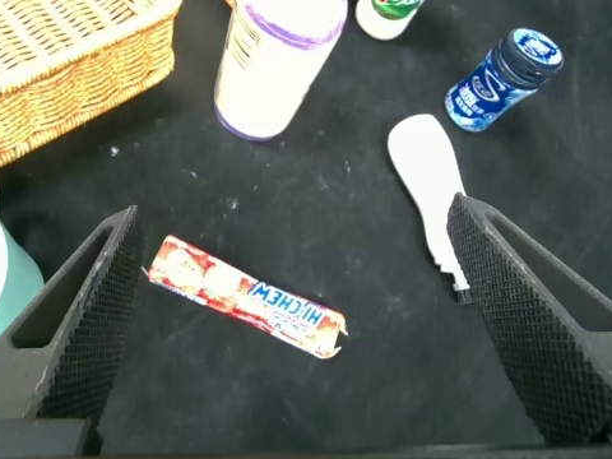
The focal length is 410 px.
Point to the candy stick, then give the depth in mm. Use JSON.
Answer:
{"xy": [244, 296], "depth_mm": 252}

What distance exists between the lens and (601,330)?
8.3 centimetres

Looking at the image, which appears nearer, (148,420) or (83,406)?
(83,406)

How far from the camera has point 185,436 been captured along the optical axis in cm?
23.0

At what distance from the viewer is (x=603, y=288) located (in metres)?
0.382

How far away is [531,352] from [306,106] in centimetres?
28.4

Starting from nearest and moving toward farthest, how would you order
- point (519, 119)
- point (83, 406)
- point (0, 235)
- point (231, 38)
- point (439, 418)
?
point (83, 406) < point (0, 235) < point (231, 38) < point (439, 418) < point (519, 119)

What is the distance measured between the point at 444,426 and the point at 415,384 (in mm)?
33

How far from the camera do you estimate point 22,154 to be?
0.817ft

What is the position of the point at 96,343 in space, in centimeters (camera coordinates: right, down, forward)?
(-4.2, 2.3, 7.8)

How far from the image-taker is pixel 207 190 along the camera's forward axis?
11.25 inches

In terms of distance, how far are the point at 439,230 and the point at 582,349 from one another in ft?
0.830

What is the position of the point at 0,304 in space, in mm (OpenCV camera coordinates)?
(-118, 29, 147)

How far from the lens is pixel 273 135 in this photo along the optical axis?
0.317m

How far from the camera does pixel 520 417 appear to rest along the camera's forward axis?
0.309m

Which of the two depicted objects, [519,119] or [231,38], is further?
[519,119]

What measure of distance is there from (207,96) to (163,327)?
0.176m

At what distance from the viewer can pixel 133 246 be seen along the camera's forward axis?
0.329ft
